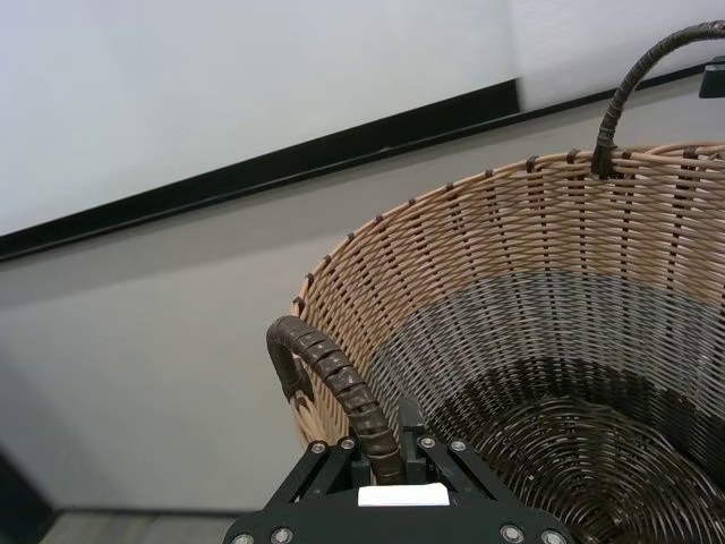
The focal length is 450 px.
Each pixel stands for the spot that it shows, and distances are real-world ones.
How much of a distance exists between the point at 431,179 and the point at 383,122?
9.8 centimetres

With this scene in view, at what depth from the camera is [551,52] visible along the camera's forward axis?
1.777 feet

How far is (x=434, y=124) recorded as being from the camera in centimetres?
54.3

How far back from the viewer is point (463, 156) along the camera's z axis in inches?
22.38

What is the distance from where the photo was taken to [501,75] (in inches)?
21.44

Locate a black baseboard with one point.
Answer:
(284,159)

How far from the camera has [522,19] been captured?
1.709 feet

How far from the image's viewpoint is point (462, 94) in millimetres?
542

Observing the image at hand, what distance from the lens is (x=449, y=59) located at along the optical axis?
1.704 feet

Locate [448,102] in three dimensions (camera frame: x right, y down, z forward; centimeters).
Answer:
(11.0, -21.1, 53.8)

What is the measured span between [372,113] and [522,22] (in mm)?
210

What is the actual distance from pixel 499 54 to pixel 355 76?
187 mm

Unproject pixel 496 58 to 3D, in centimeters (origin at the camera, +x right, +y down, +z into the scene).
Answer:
(17.1, -26.8, 54.3)

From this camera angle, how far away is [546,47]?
53.8cm
